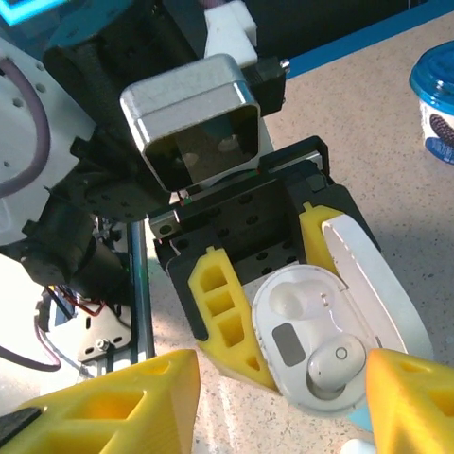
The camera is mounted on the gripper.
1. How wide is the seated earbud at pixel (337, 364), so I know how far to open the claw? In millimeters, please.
15 mm
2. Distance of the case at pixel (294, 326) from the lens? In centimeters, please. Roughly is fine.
14 cm
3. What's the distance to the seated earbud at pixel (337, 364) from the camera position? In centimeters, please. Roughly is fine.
13 cm
